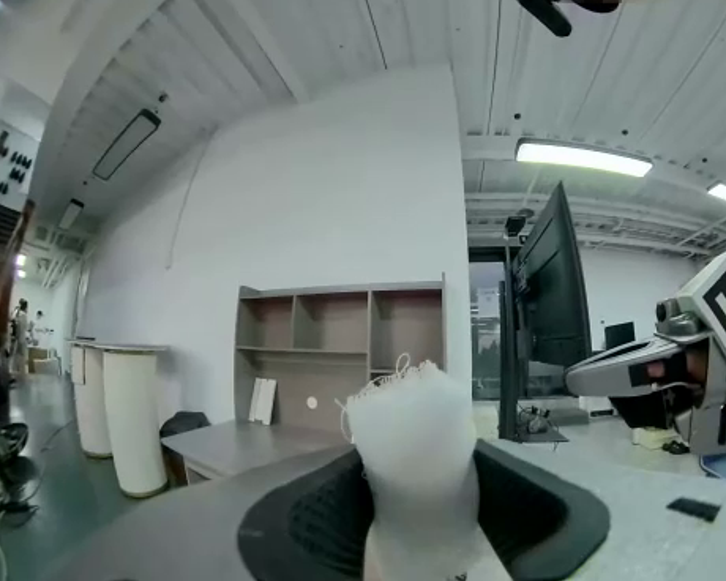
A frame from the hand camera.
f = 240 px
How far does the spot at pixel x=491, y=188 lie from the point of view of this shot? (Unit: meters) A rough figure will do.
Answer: Roughly 2.39 m from the viewpoint.
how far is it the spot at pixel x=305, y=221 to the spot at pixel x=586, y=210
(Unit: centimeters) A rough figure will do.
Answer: Best guess: 314 cm.
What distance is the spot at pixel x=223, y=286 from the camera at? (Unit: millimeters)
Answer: It's 1314 mm away.
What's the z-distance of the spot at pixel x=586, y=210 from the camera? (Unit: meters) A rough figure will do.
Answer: About 2.10 m.
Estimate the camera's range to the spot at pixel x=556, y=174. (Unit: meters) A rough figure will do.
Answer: Looks like 1.96 m.
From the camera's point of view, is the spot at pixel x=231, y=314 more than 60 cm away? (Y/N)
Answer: Y
